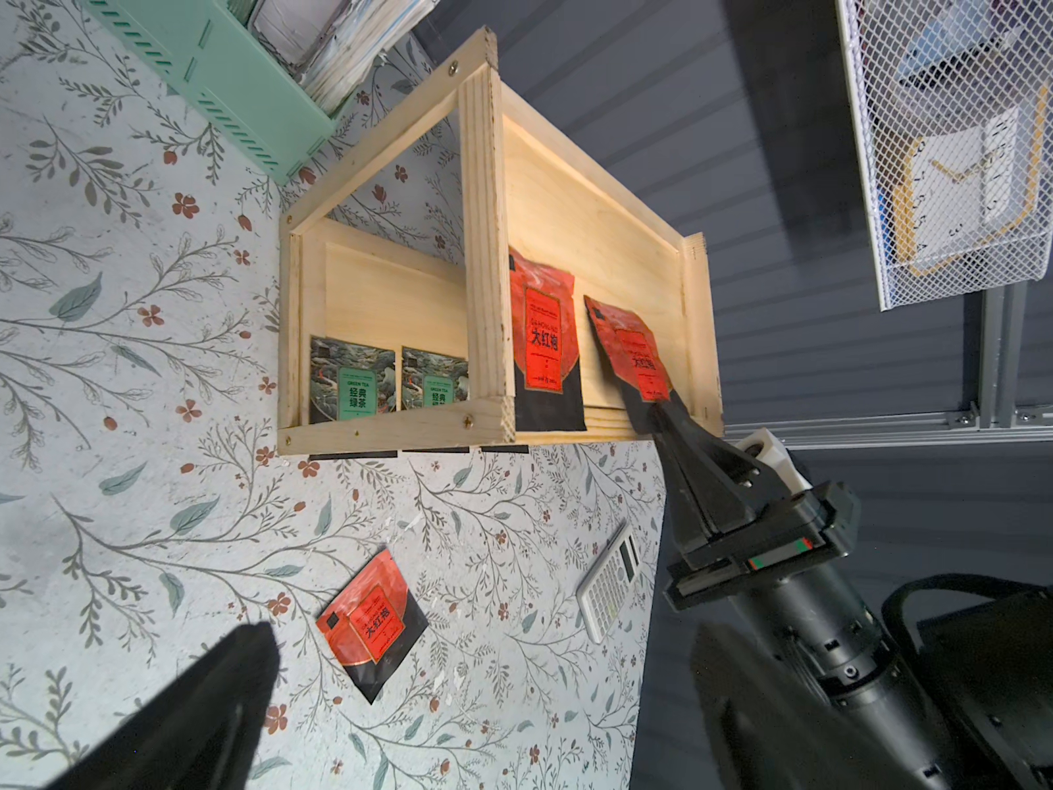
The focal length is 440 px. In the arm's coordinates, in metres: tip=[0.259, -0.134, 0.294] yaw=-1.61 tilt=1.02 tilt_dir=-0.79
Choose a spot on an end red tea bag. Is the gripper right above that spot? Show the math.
End red tea bag: pixel (372, 623)
Spot straight below the gripper: (151, 544)
Gap right in the image ≈ 0.162 m
Gap up in the image ≈ -0.073 m
Image right, in the arm's axes = (cos(yaw), sin(yaw)) = (cos(-1.61), sin(-1.61)) = (-0.039, -0.999)
Image up, in the arm's axes = (-sin(yaw), cos(yaw)) = (0.999, -0.039)
Move = gap right × image right + gap up × image up = 0.162 × (-0.039, -0.999) + (-0.073) × (0.999, -0.039) = (-0.079, -0.159) m
Target = tip + move = (0.259, -0.134) + (-0.079, -0.159) = (0.180, -0.293) m
Length of the move = √((-0.079)² + (-0.159)²) = 0.178 m
Lined up (within 0.02 m)? 0.178 ≥ 0.02, so no
